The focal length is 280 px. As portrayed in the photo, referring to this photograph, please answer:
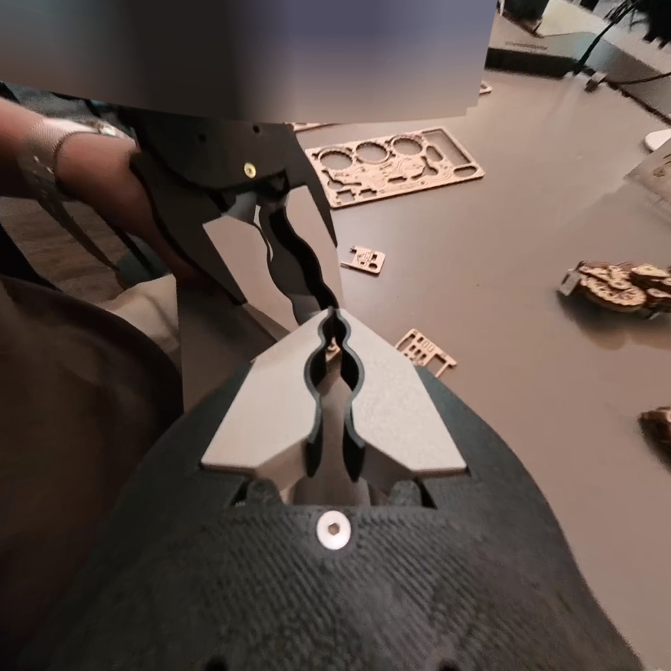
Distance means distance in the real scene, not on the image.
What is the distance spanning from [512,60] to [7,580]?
2.211 feet

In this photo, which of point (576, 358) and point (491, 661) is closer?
point (491, 661)

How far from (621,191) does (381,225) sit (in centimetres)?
25.4

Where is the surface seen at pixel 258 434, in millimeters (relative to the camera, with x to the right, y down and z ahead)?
(-20, 25, 71)

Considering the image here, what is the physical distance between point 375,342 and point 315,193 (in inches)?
4.31

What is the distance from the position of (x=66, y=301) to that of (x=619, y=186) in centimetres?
50.5

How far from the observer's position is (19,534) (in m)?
0.118

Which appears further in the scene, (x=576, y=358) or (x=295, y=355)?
(x=576, y=358)

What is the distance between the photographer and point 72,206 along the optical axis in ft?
4.222

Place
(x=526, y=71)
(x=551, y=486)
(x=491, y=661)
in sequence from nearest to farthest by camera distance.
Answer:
1. (x=491, y=661)
2. (x=551, y=486)
3. (x=526, y=71)

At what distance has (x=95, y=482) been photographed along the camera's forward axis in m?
0.143

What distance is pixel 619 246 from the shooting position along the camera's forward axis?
0.247m

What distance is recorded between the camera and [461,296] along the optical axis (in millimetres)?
218

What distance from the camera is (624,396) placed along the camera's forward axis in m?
0.184

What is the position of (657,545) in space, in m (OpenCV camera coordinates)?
(0.167, 0.109, 0.146)

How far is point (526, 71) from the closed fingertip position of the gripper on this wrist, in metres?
0.516

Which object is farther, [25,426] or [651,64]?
[651,64]

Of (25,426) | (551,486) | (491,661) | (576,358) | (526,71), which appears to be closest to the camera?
(491,661)

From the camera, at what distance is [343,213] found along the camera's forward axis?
257 millimetres

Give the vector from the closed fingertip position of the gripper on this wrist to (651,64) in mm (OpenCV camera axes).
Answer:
(477, -395, 272)

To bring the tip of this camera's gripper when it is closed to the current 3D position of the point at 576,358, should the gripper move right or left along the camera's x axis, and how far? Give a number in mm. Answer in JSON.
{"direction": "right", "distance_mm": 167}

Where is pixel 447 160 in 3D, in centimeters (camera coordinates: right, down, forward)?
(11.7, -18.2, 29.3)

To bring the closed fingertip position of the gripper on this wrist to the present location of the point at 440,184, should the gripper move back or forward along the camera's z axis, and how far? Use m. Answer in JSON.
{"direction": "forward", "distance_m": 0.123}

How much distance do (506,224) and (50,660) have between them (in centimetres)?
32.7

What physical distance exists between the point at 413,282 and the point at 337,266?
7.6 centimetres

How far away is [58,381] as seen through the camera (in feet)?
0.503

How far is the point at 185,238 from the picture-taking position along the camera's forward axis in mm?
123
